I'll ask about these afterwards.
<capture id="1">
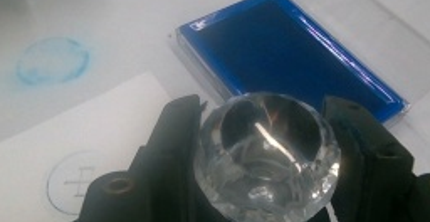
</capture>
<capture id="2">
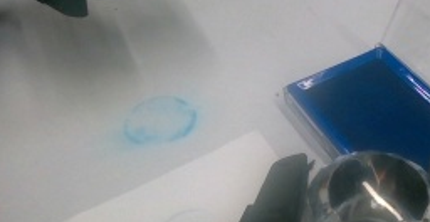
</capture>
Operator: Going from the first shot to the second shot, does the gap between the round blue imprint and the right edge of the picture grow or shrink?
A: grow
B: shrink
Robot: B
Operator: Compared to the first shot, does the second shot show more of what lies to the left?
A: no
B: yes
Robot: B
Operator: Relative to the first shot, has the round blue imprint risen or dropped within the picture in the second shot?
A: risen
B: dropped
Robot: B
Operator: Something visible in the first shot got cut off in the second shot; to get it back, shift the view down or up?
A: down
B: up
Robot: A
